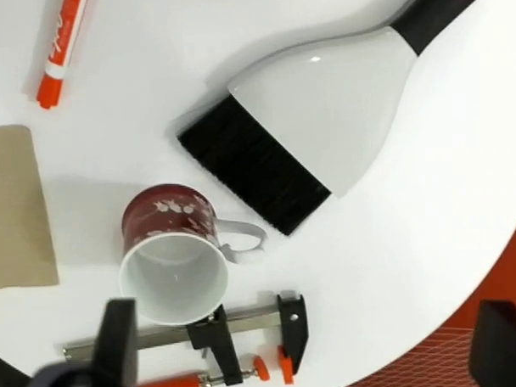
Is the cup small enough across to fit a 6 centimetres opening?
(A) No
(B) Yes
(A) No
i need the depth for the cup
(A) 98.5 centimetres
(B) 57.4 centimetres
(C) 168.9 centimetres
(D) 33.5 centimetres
(B) 57.4 centimetres
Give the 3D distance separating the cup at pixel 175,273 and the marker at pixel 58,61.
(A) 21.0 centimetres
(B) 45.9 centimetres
(A) 21.0 centimetres
